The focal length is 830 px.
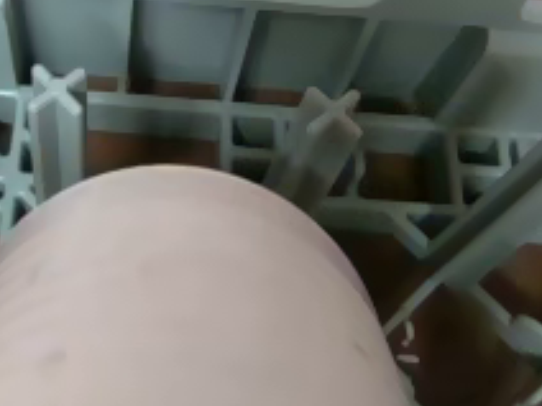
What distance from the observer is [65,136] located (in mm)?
158

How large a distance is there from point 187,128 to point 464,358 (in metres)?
0.10

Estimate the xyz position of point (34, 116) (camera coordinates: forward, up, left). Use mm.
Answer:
(154, 17, 45)

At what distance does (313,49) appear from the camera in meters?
0.23

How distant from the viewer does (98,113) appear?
0.798 ft

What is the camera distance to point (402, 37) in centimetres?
22.6

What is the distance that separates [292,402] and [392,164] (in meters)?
0.18

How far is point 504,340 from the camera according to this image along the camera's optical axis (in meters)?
0.24

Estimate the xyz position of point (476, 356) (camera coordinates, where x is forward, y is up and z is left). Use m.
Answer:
(0.241, -0.042, -0.055)

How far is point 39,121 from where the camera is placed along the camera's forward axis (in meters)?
0.15

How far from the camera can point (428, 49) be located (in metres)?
0.23

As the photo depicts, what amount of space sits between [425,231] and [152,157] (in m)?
0.08

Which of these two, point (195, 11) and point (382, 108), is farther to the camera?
point (382, 108)

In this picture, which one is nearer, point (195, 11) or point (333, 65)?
point (195, 11)

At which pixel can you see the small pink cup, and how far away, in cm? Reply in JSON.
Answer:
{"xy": [149, 376], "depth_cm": 8.4}

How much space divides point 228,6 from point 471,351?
116mm

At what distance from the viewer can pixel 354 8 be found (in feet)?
0.69
